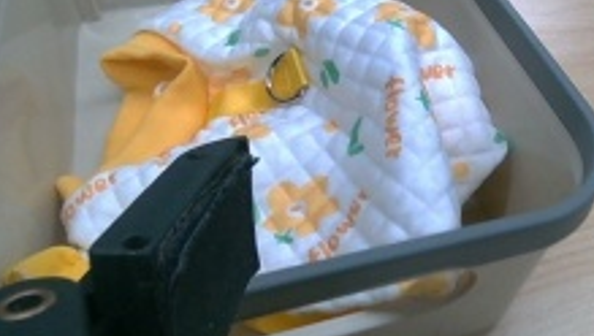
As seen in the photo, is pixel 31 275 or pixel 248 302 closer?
pixel 248 302

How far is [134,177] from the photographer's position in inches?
9.07

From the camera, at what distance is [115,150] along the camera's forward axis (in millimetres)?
268

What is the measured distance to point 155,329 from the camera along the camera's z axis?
72mm

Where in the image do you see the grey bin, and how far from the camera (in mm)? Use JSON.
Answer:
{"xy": [570, 142], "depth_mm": 187}

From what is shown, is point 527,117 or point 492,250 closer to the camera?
point 492,250

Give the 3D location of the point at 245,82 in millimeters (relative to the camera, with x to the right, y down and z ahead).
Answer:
(-23, -40, 278)

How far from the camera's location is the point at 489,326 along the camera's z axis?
0.225 metres

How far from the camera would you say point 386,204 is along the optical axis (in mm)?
187

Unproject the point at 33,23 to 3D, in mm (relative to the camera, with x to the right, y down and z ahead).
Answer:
(-115, -65, 278)

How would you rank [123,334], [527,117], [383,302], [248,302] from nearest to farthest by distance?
[123,334] → [248,302] → [383,302] → [527,117]

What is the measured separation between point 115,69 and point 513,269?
0.207 meters

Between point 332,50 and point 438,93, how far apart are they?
0.045m

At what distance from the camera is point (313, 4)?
249 mm

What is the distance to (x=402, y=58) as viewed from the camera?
0.208 metres

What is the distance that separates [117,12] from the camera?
360 millimetres

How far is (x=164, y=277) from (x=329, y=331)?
0.375 ft

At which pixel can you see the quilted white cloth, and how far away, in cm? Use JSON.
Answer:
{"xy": [353, 104], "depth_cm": 22.0}

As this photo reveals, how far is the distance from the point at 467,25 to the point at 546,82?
0.059m
